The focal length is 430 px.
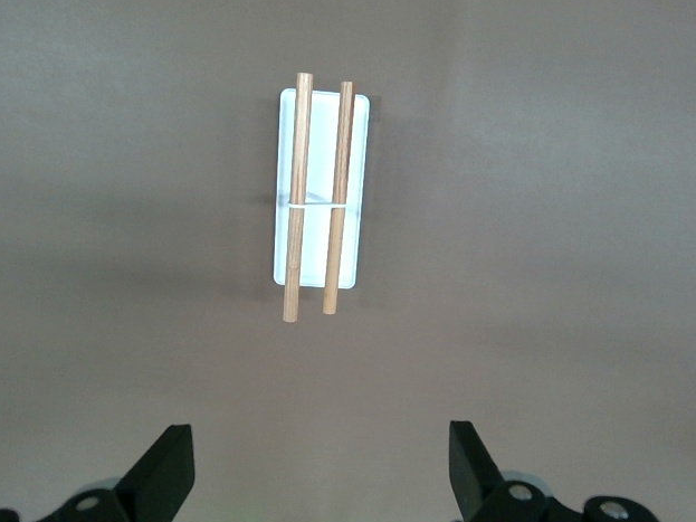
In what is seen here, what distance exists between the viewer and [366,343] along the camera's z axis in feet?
1.95

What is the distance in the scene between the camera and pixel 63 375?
0.58 m

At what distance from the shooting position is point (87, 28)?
19.45 inches

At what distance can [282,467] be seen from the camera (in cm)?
63.2

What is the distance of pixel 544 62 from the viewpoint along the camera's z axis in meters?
0.52

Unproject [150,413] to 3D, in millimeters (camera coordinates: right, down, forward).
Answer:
(-277, 213, 602)

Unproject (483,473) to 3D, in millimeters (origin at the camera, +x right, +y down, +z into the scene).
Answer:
(36, 57, 114)

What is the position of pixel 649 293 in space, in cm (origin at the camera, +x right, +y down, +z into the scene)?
(42.2, 4.5, 59.6)

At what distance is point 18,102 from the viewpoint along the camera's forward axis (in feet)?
1.66

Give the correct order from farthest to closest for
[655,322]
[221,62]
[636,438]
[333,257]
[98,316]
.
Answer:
[636,438], [655,322], [98,316], [221,62], [333,257]

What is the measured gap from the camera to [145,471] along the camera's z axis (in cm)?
11.8

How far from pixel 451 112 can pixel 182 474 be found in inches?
19.69

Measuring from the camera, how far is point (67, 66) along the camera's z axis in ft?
1.65

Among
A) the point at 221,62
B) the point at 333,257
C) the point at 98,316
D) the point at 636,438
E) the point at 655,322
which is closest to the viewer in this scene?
the point at 333,257

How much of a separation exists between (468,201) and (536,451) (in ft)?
1.30

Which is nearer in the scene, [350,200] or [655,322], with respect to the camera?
[350,200]

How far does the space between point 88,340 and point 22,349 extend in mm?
88

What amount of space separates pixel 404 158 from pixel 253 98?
0.20m

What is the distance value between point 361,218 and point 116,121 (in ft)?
1.04

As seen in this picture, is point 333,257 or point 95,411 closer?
point 333,257

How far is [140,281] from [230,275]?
11.7 cm

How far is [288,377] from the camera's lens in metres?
0.60

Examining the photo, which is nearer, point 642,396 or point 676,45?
point 676,45
